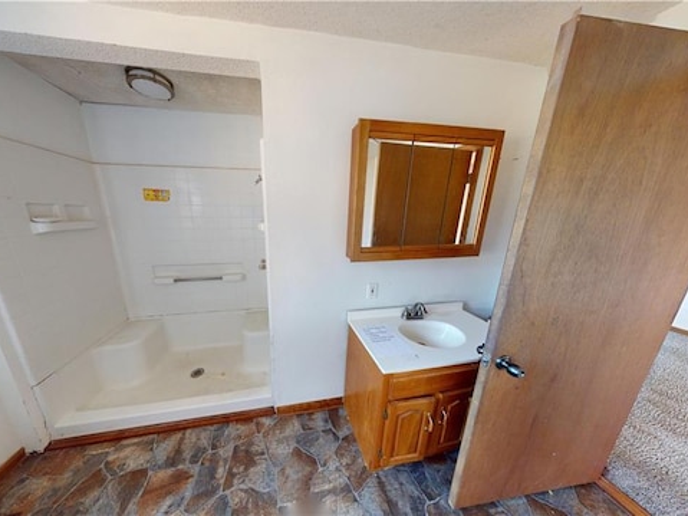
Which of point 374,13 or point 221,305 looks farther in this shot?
point 221,305

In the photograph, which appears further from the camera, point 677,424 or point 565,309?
point 677,424

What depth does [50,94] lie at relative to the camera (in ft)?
4.26

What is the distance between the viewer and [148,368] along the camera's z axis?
1.83 metres

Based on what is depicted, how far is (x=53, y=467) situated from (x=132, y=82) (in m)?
2.26

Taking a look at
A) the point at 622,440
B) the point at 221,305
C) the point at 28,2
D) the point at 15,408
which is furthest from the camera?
the point at 221,305

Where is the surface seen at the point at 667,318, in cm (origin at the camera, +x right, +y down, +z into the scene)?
(121, 24, 121)

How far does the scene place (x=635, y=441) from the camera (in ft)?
6.00

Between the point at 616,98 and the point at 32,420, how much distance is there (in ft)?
9.36

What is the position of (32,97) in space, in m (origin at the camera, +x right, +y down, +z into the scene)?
(-1.90, -0.97, 1.18)

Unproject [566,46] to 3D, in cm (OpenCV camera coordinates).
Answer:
(55, -55, 76)

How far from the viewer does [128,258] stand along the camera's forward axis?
1.88 metres

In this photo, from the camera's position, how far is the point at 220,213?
2.11m

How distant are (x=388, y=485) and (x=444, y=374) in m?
0.69

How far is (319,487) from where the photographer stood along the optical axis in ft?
4.19

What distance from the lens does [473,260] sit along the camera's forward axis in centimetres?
186

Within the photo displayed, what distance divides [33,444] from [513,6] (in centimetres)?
319

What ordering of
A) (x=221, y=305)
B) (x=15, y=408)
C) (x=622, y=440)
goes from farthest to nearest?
(x=221, y=305)
(x=622, y=440)
(x=15, y=408)

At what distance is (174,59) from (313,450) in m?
2.15

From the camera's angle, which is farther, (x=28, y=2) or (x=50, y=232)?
(x=50, y=232)

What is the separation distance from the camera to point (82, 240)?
1491 mm

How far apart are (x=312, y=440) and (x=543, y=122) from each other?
1833mm

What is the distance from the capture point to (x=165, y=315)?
2092 millimetres
